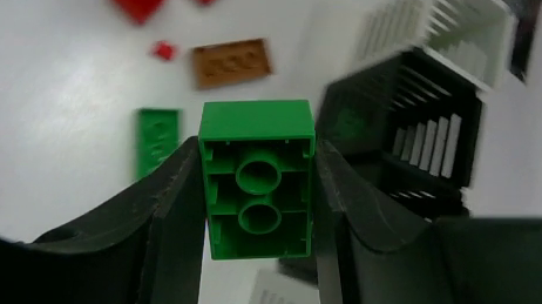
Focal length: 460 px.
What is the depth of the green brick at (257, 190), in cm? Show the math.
Real size ≈ 4.8 cm
Edges: (255, 102), (260, 258)
Size in the image = √((260 - 255)² + (258 - 102)²) = 156 px
Distance = focal length × real size / size in the image = 460 × 4.8 / 156 = 14.2 cm
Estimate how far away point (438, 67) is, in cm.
33.0
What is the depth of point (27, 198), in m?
0.292
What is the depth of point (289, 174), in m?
0.138
